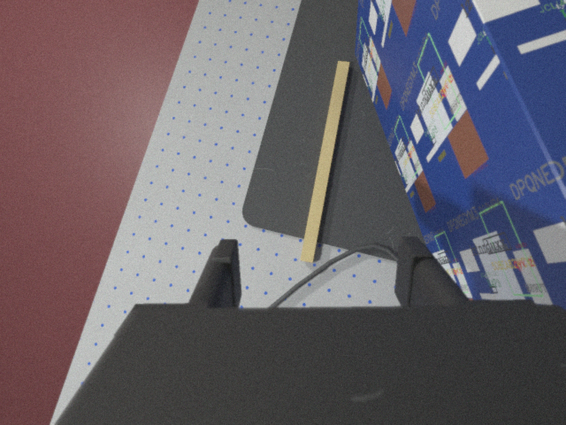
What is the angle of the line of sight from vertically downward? 14 deg.
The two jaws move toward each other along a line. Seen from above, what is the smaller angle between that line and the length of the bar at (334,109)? 78 deg.
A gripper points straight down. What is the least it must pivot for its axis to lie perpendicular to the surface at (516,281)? 90 deg.
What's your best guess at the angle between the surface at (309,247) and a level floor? 0 deg.
